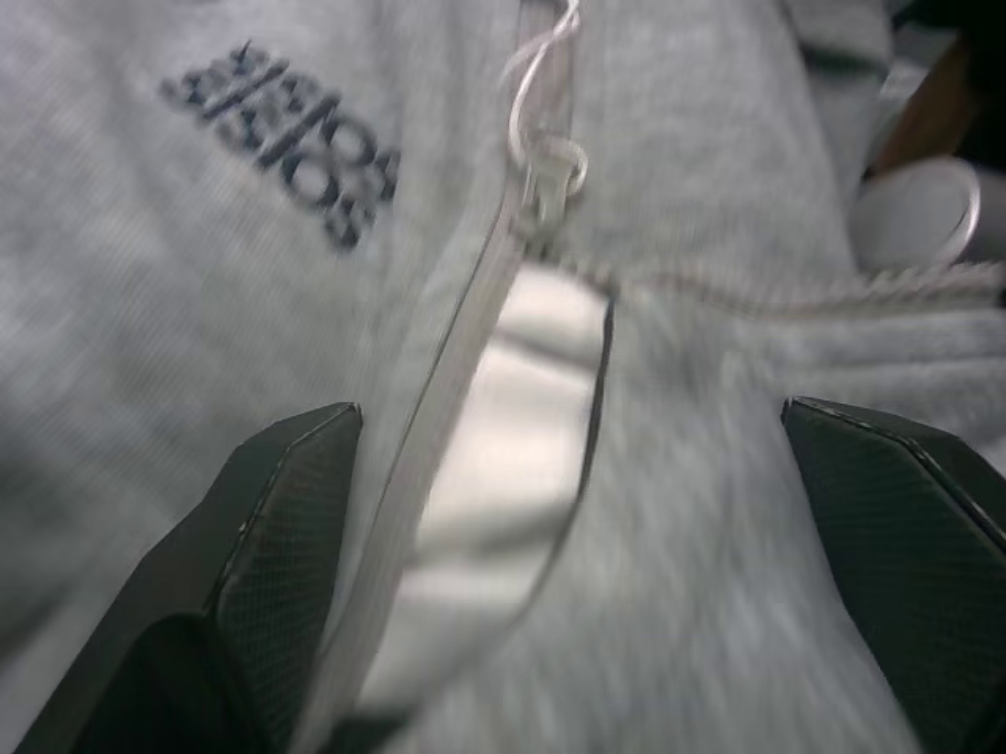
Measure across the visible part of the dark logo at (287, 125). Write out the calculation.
Actual size ~ 3.9 cm
Endpoints: (214, 61), (378, 206)
Size in pixels = sqrt((378 - 214)**2 + (206 - 61)**2) = 219 px
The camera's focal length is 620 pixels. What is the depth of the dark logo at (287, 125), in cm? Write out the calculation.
Depth = focal length * actual size / size in pixels = 620 * 3.9 / 219 = 11.0 cm
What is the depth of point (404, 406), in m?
0.10
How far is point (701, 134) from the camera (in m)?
0.12
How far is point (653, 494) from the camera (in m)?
0.09
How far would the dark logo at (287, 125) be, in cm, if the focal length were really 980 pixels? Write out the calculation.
Depth = focal length * actual size / size in pixels = 980 * 3.9 / 219 = 17.5 cm
